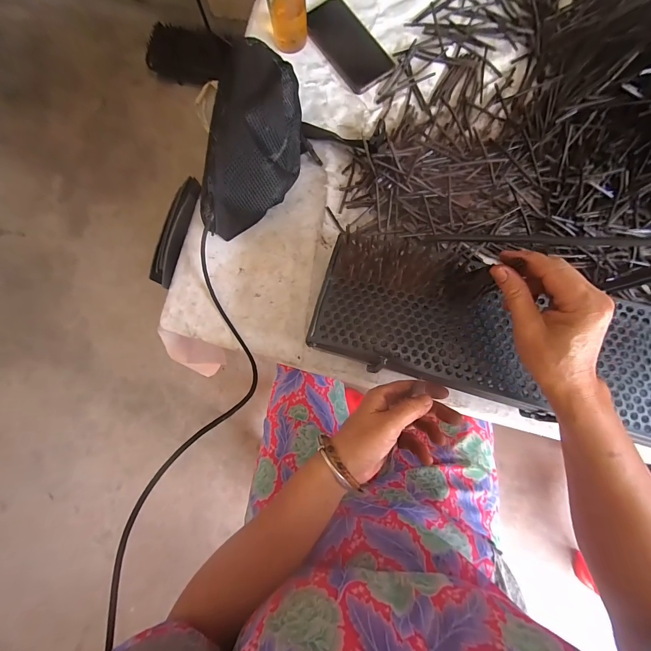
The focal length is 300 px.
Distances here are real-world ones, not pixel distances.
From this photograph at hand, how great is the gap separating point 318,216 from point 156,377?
0.903m

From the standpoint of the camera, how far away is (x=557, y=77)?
0.439 m

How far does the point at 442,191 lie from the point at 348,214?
0.448 ft

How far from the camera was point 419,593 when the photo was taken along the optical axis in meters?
0.251

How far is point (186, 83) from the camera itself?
116.3cm

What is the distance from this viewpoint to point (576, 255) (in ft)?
1.360

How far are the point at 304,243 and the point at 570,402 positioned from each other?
35.3cm

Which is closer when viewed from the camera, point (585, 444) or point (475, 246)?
point (585, 444)

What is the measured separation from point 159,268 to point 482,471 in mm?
551

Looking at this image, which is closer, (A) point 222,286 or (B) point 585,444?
(B) point 585,444

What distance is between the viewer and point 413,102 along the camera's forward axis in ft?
1.541

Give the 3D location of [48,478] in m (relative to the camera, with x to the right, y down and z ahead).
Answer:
(-0.937, 0.519, 1.024)

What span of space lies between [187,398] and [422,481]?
84.1 centimetres

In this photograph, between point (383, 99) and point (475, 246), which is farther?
point (383, 99)

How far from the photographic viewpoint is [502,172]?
0.435 m

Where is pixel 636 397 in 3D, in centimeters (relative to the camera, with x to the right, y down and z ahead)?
(33.2, 7.7, 32.3)

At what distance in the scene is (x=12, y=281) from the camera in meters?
1.155

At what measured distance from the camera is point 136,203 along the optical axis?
3.799 ft

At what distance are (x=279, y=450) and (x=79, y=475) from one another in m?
0.951

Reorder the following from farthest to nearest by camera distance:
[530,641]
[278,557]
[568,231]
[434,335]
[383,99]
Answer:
[383,99] → [568,231] → [434,335] → [278,557] → [530,641]

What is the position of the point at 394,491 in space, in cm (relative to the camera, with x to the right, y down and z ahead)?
(9.9, 23.6, 43.2)

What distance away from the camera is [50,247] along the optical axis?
1.100m

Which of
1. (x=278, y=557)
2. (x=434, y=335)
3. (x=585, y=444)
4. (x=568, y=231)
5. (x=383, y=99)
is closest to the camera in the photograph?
(x=585, y=444)
